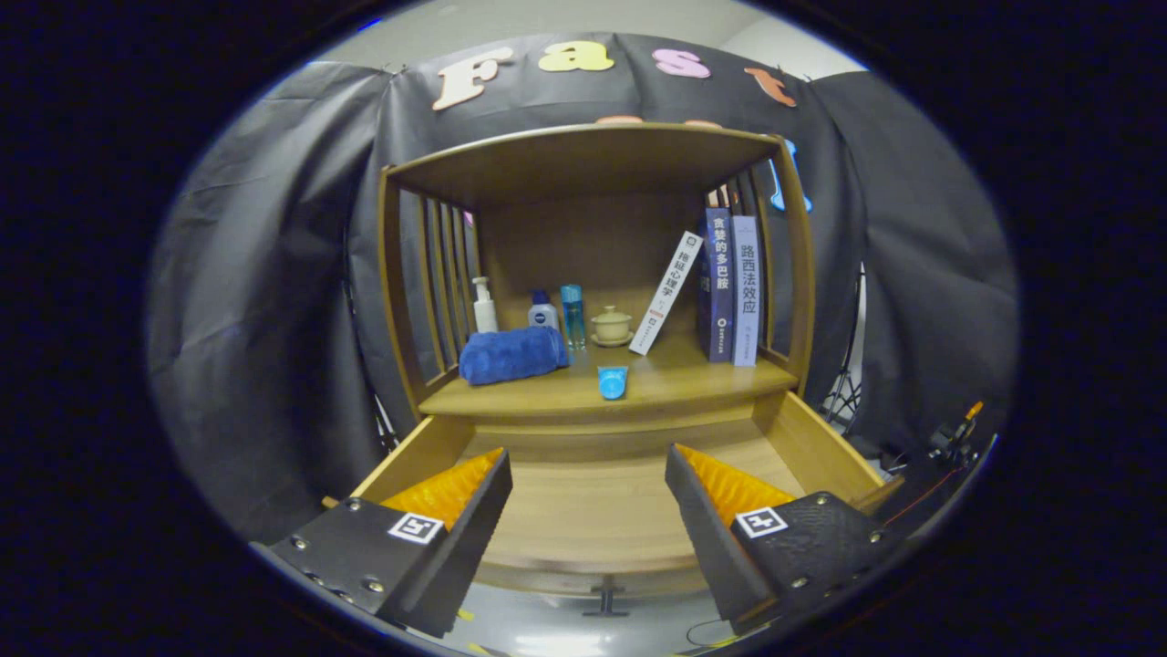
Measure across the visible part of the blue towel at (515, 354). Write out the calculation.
Actual size ≈ 17.0 cm
Opposite edges: (460, 361), (565, 348)
Size in pixels = √((565 − 460)² + (361 − 348)²) = 106 px
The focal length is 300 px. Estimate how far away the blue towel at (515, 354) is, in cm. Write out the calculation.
Distance = focal length × actual size ÷ size in pixels = 300 × 17.0 ÷ 106 = 48.1 cm
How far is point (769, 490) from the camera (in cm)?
8.9
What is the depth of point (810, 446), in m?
0.28
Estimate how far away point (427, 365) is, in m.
0.70
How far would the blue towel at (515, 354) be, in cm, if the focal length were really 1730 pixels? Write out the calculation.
Distance = focal length × actual size ÷ size in pixels = 1730 × 17.0 ÷ 106 = 277.5 cm
